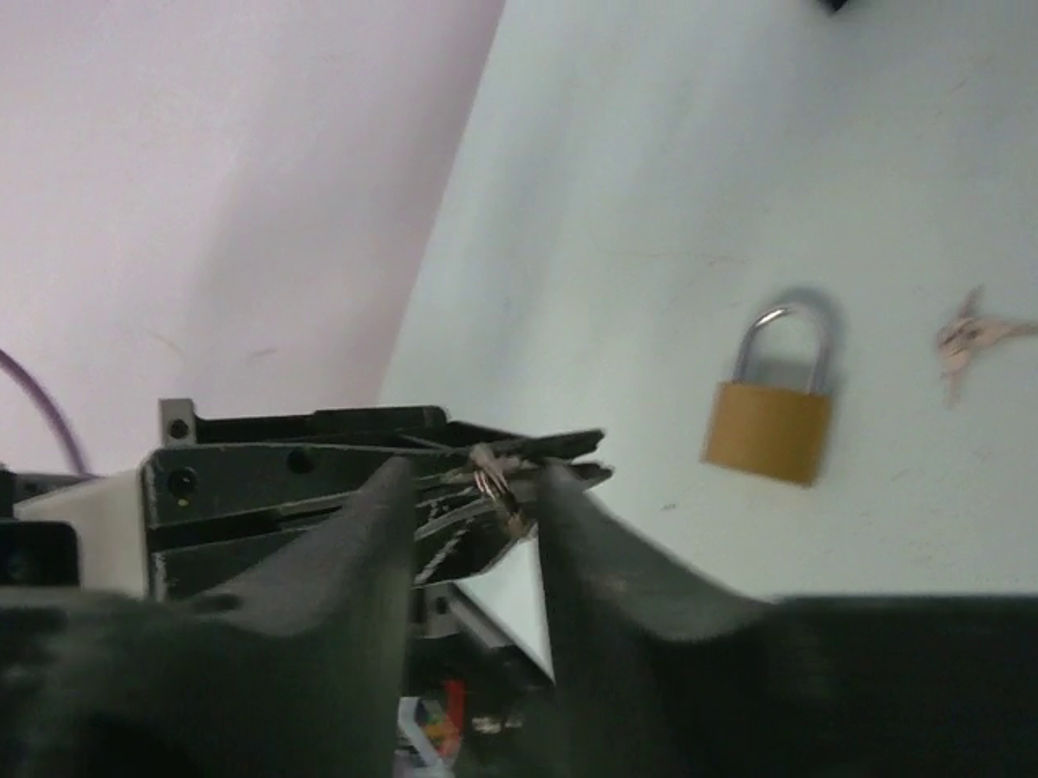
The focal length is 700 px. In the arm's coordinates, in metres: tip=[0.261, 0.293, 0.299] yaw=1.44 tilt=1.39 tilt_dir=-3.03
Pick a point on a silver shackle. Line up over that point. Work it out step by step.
Silver shackle: at (789, 308)
Where the gripper would land: (973, 574)
Error right in the picture ≈ -0.056 m
Error up in the picture ≈ 0.155 m
Picture right, in the arm's axes = (cos(yaw), sin(yaw)) = (cos(1.44), sin(1.44)) = (0.130, 0.991)
Picture up, in the arm's axes = (-sin(yaw), cos(yaw)) = (-0.991, 0.130)
Move = error right × picture right + error up × picture up = -0.056 × (0.130, 0.991) + 0.155 × (-0.991, 0.130) = (-0.161, -0.035) m
Target = tip + move = (0.261, 0.293) + (-0.161, -0.035) = (0.100, 0.258) m
Length of the move = √((-0.161)² + (-0.035)²) = 0.165 m
Already lined up (within 0.02 m)? 0.165 ≥ 0.02, so no
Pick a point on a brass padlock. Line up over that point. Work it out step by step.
Brass padlock: at (771, 420)
Where the gripper would land: (973, 574)
Error right in the picture ≈ -0.072 m
Error up in the picture ≈ 0.088 m
Picture right, in the arm's axes = (cos(yaw), sin(yaw)) = (cos(1.44), sin(1.44)) = (0.130, 0.991)
Picture up, in the arm's axes = (-sin(yaw), cos(yaw)) = (-0.991, 0.130)
Move = error right × picture right + error up × picture up = -0.072 × (0.130, 0.991) + 0.088 × (-0.991, 0.130) = (-0.097, -0.060) m
Target = tip + move = (0.261, 0.293) + (-0.097, -0.060) = (0.164, 0.233) m
Length of the move = √((-0.097)² + (-0.060)²) = 0.114 m
Already lined up (within 0.02 m)? 0.114 ≥ 0.02, so no
